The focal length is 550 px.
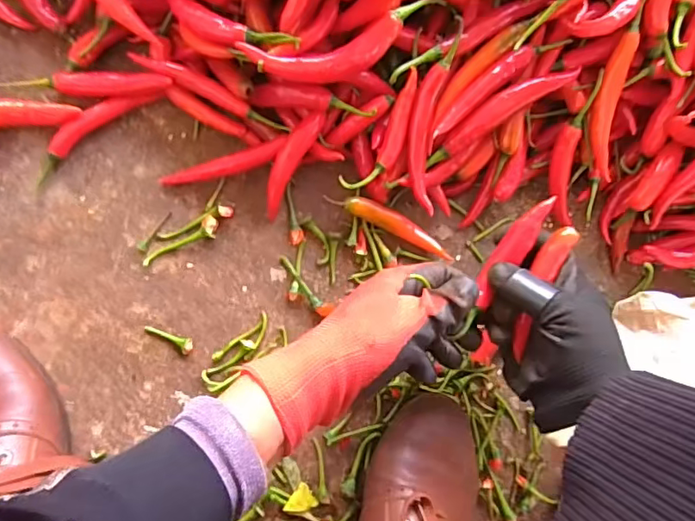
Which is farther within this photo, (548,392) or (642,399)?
(548,392)

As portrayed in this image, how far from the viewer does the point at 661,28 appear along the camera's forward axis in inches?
15.50

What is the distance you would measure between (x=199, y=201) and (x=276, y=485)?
23.6 cm

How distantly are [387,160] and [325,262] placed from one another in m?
0.098

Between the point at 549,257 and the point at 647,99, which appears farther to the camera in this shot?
the point at 647,99

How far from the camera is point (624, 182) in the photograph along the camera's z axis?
1.505 feet

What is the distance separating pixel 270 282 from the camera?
0.452 metres

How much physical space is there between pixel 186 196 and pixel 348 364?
22.4cm

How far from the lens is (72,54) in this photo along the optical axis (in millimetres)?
432

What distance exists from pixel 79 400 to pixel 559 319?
35.8 cm

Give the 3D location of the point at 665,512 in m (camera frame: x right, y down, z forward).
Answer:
(0.127, 0.101, 0.212)

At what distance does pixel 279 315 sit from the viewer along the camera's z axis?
44.9 centimetres

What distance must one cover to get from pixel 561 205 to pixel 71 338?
0.411 metres

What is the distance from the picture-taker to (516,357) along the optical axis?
0.383m

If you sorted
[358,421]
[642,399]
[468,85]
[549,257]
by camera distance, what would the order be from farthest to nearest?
[358,421] → [468,85] → [549,257] → [642,399]

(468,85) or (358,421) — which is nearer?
(468,85)

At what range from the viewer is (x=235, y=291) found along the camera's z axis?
44.7 cm

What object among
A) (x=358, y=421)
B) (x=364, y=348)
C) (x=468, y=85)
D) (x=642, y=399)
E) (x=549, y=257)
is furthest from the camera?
(x=358, y=421)

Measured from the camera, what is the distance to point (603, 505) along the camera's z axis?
0.240 m

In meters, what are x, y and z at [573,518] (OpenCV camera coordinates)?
(0.109, 0.124, 0.256)

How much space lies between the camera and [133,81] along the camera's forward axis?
422 millimetres

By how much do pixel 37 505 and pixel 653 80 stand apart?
0.484 metres

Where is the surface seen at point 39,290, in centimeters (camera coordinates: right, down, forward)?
(-23.8, 2.3, 43.5)
